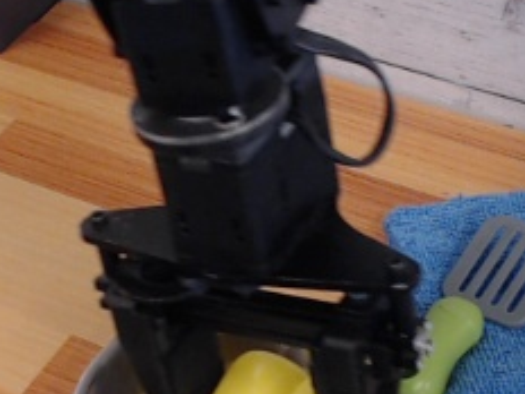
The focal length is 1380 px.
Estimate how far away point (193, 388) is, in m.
0.411
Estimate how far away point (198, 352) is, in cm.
41.0
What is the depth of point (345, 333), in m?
0.353
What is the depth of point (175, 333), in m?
0.398
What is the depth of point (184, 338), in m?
0.406
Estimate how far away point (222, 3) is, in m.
0.315
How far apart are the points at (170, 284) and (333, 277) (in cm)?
6.2
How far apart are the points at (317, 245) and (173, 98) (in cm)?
5.8
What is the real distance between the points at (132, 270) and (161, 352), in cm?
2.5
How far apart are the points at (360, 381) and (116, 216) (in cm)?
8.8
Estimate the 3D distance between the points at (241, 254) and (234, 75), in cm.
5.0
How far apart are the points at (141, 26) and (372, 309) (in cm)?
9.3
